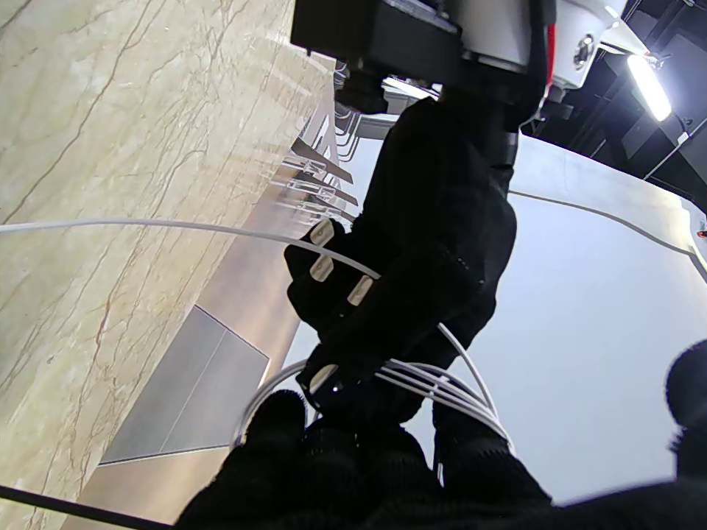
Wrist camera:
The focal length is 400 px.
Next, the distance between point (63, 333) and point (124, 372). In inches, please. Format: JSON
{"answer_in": 5.0}
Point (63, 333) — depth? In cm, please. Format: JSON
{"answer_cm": 29.4}
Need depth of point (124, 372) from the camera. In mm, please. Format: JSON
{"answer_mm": 405}
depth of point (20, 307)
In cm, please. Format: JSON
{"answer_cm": 24.5}
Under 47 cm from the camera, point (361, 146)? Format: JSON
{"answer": false}
